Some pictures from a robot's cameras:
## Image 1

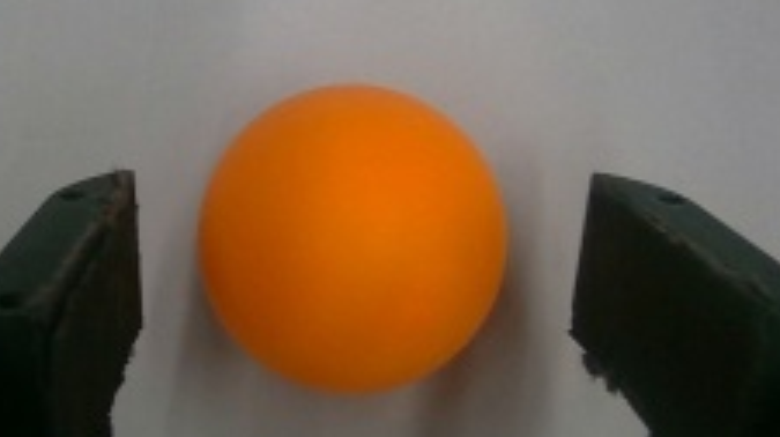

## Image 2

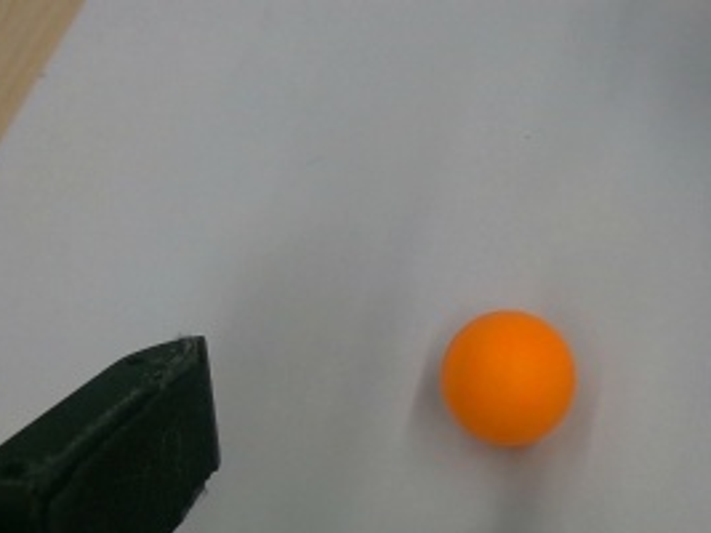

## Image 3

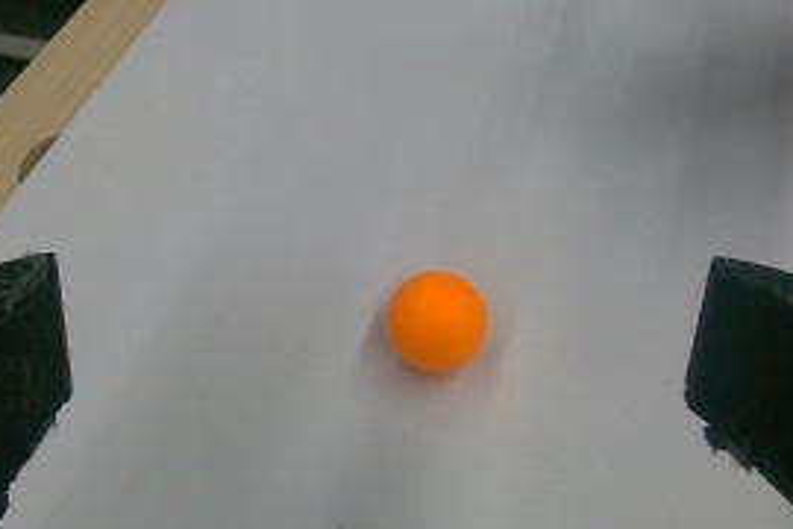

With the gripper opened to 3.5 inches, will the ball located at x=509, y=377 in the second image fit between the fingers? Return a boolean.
true
